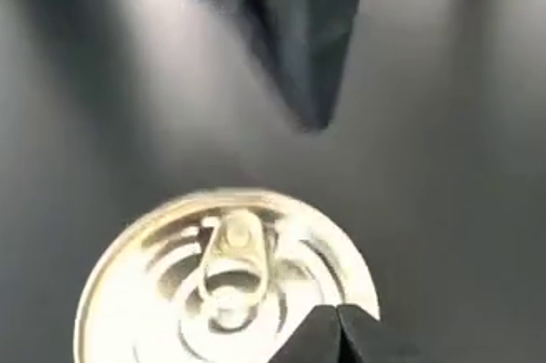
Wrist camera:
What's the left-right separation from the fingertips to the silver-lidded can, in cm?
left by 3.7 cm
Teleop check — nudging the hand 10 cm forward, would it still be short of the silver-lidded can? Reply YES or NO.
NO
